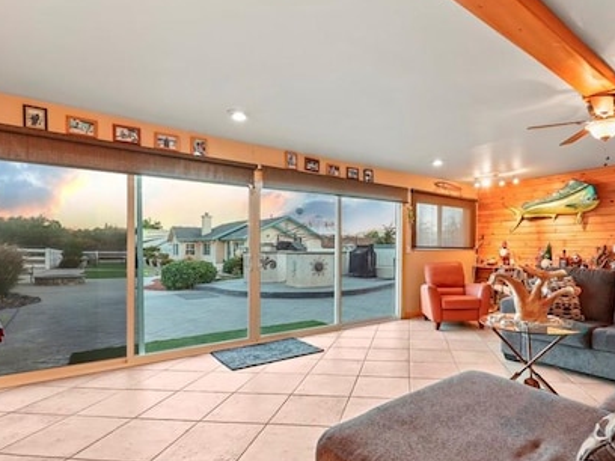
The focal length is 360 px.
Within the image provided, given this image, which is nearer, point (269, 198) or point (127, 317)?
point (127, 317)

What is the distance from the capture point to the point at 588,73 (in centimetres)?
206

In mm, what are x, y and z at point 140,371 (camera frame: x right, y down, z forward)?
(-1419, 1263, 3422)

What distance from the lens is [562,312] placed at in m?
2.95

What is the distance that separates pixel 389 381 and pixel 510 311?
1.40 meters

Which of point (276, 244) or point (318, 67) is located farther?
point (276, 244)

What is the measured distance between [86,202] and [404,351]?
3309 mm

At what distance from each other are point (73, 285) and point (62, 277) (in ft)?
0.33

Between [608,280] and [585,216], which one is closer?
[608,280]

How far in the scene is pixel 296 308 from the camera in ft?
19.0

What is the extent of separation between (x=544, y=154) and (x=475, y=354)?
8.53 feet

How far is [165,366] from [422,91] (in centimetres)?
324

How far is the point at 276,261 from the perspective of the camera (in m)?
4.66

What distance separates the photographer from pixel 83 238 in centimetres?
364

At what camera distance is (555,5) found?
5.54 feet

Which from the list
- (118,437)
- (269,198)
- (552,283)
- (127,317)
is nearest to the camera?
(118,437)

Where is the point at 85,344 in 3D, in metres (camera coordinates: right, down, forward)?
(-1.94, 1.05, 3.59)

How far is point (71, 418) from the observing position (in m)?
2.53

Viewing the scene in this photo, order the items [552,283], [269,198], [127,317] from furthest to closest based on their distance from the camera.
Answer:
[269,198], [127,317], [552,283]

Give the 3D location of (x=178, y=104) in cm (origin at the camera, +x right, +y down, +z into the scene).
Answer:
(-98, -99, 322)

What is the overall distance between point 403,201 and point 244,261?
2.50 m

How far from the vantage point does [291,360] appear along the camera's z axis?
3502 mm

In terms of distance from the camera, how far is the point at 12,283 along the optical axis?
11.2ft
